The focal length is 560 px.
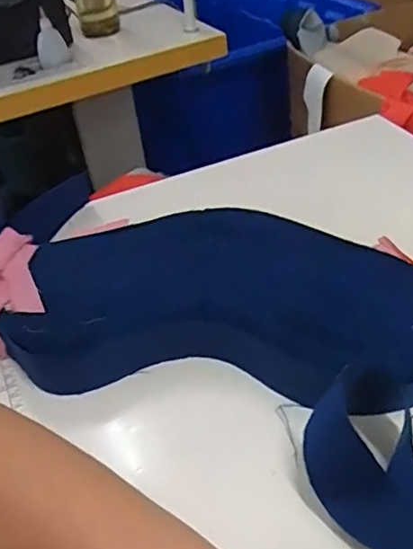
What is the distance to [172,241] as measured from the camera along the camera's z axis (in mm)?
464

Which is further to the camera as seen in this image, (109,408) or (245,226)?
(245,226)

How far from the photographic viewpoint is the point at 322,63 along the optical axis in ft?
3.638

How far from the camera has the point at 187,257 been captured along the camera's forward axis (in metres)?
0.446

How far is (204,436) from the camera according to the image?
0.372m

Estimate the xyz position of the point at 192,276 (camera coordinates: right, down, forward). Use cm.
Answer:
(-1.1, 0.1, 43.2)

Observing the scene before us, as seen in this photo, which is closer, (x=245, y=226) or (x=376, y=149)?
(x=245, y=226)

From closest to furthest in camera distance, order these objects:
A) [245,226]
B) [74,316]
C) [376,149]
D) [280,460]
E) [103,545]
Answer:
[103,545]
[280,460]
[74,316]
[245,226]
[376,149]

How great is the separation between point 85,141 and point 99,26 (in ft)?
0.696

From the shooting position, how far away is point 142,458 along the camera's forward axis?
36.5 cm

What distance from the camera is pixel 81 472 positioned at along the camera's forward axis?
277mm

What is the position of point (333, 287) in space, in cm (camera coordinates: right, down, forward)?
(9.2, 1.0, 40.5)

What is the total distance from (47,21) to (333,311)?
0.743 metres

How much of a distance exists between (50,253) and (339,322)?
9.39 inches

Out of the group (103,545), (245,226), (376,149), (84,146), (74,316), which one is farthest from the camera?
(84,146)

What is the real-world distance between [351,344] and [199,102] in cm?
103.8

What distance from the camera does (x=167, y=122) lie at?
1300mm

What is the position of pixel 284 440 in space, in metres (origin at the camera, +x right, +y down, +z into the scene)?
(0.051, 0.108, 0.363)

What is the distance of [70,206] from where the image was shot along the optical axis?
56.6 centimetres

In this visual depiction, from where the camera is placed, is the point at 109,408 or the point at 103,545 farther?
the point at 109,408

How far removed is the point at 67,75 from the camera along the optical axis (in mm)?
911

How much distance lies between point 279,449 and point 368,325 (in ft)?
0.326

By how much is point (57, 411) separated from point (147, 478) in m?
0.090
